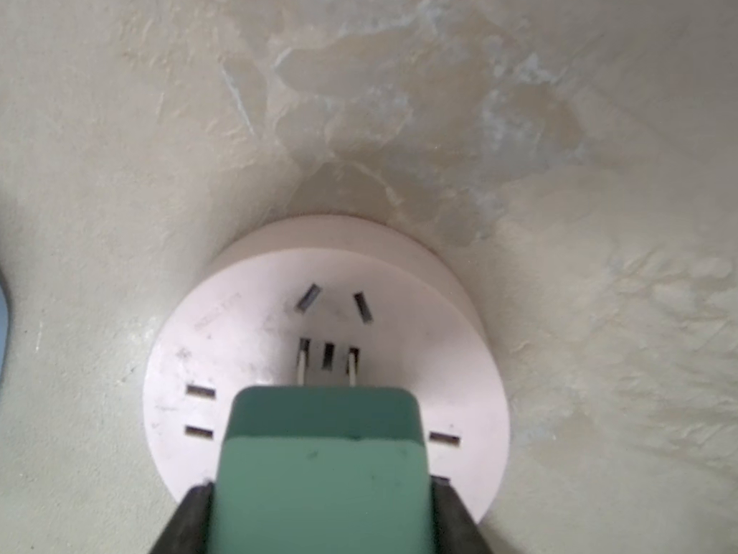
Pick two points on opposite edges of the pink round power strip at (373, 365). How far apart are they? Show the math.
Actual span: about 9.2 cm
Edge pixels: (151, 348), (500, 375)
Span in the image = sqrt((500 - 151)^2 + (375 - 348)^2) = 350 px
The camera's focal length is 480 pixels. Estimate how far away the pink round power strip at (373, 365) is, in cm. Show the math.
Depth = focal length * actual span / span in the image = 480 * 9.2 / 350 = 12.6 cm
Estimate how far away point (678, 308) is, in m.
0.139
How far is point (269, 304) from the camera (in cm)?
12.4
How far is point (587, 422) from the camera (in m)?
0.152
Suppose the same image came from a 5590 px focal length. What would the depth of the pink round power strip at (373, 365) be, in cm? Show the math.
Depth = focal length * actual span / span in the image = 5590 * 9.2 / 350 = 146.9 cm
